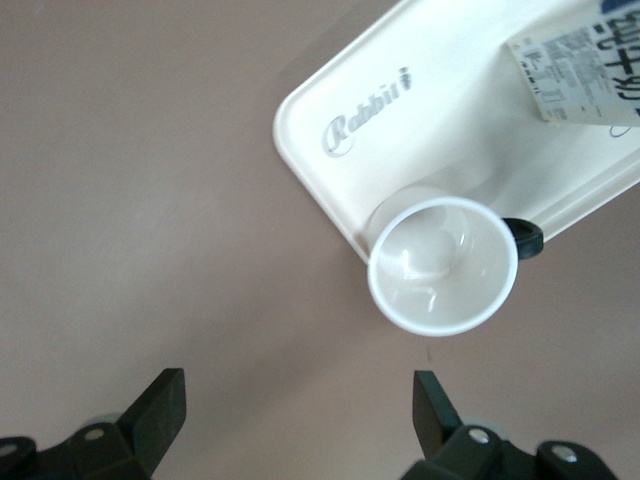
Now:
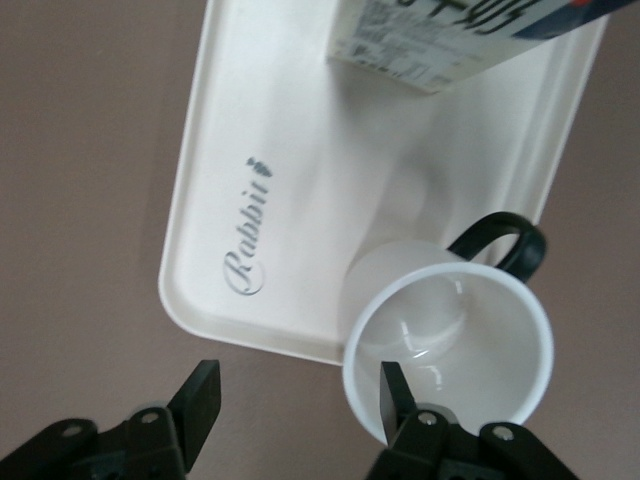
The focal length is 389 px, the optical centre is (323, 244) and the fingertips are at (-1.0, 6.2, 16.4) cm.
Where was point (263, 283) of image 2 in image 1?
[345, 153]
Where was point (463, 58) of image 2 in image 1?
[591, 107]
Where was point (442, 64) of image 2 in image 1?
[574, 102]
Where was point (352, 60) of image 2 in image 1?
[518, 58]
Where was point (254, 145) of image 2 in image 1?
[415, 61]
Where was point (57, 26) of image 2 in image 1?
out of view
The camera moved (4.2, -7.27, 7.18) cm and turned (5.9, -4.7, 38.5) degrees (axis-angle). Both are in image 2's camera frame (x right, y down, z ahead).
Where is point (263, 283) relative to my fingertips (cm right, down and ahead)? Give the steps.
Match in image 1: (345, 153)
Lens distortion: small
With the camera's turn undone = (345, 153) rotated by (-5.9, 4.7, -38.5) degrees = (326, 187)
Shift in y = 187 − 283 = -96 px
Pixels from centre = 187 − 244 = -57 px
Depth = (focal length × move down − pixels from centre × move ahead) ÷ shift = (389 × (-7.27) − (-57) × 7.18) ÷ (-96) = (-2828.03 − (-409.26)) ÷ (-96) = -2418.77 ÷ (-96) = 25.2 cm
Right of the camera = (x − centre x) × depth ÷ focal length = (263 − 323) × 25.2 ÷ 389 = -3.9 cm
Down from the camera = (y − centre y) × depth ÷ focal length = (283 − 244) × 25.2 ÷ 389 = 2.5 cm
From the fingertips = (right, down, depth) − fingertips = (-3.9, 2.5, 25.2) − (-1.0, 6.2, 16.4) = (-2.9, -3.7, 8.8) cm
Between the fingers? no
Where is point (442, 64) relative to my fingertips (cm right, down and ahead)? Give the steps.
Match in image 1: (574, 102)
Lens distortion: small
With the camera's turn undone = (574, 102) rotated by (-5.9, 4.7, -38.5) degrees = (472, 5)
Shift in y = 5 − 64 = -59 px
Pixels from centre = 5 − 244 = -239 px
Depth = (focal length × move down − pixels from centre × move ahead) ÷ shift = (389 × (-7.27) − (-239) × 7.18) ÷ (-59) = (-2828.03 − (-1716.02)) ÷ (-59) = -1112.01 ÷ (-59) = 18.8 cm
Right of the camera = (x − centre x) × depth ÷ focal length = (442 − 323) × 18.8 ÷ 389 = 5.8 cm
Down from the camera = (y − centre y) × depth ÷ focal length = (64 − 244) × 18.8 ÷ 389 = -8.7 cm
From the fingertips = (right, down, depth) − fingertips = (5.8, -8.7, 18.8) − (-1.0, 6.2, 16.4) = (6.8, -14.9, 2.4) cm
Between the fingers? no
